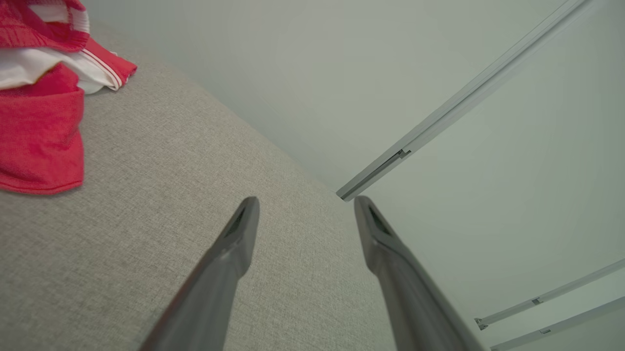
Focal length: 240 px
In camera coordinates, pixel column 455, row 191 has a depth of 78.2 cm.
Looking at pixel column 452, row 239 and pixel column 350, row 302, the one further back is pixel column 452, row 239.
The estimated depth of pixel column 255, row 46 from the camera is 58.3 cm.
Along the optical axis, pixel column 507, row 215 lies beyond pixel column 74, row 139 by 64.5 cm.
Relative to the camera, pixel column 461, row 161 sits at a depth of 72.6 cm.
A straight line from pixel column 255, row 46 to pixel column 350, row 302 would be 60.0 cm long.
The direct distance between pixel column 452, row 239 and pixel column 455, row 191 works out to 21.4 cm.
